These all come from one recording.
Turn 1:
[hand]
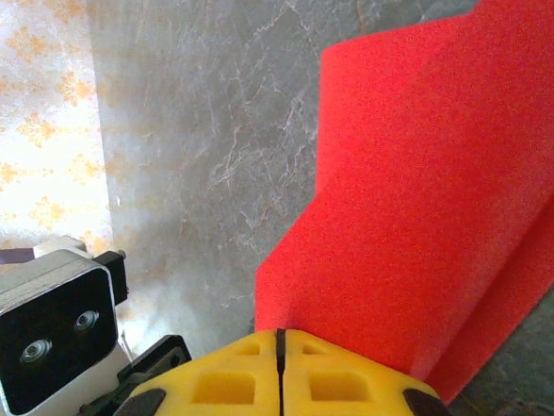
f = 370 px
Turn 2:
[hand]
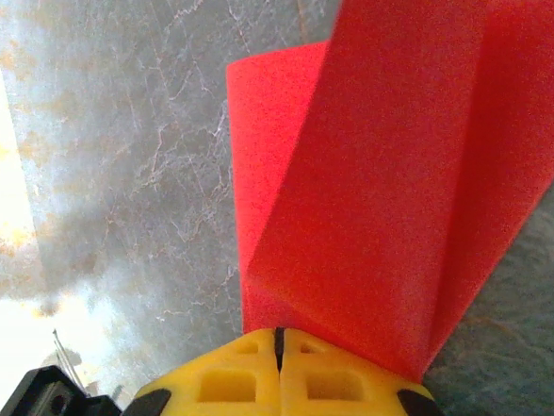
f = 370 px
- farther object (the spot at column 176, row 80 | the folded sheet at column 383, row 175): the spot at column 176, row 80
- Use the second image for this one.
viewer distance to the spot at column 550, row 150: 2 inches
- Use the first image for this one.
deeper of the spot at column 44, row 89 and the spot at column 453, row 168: the spot at column 44, row 89
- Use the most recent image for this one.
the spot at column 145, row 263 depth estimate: 7 inches
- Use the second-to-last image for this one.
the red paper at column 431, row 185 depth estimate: 2 inches
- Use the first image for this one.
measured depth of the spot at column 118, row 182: 19 inches
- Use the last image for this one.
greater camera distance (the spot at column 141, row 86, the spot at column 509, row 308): the spot at column 141, row 86
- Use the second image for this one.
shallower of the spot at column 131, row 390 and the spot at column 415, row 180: the spot at column 415, row 180
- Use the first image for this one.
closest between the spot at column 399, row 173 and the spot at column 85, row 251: the spot at column 399, row 173
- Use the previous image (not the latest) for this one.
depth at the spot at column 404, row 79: 3 inches
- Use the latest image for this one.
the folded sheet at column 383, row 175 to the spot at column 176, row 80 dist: 3 inches
